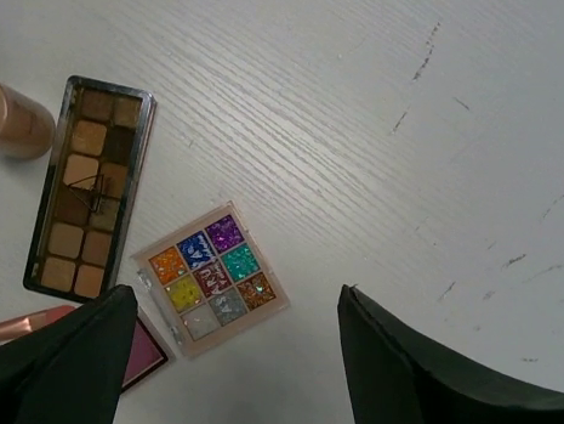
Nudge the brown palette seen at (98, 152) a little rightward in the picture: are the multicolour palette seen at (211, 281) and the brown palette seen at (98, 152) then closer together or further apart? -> closer together
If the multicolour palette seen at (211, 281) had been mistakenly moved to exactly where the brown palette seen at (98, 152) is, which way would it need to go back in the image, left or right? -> right
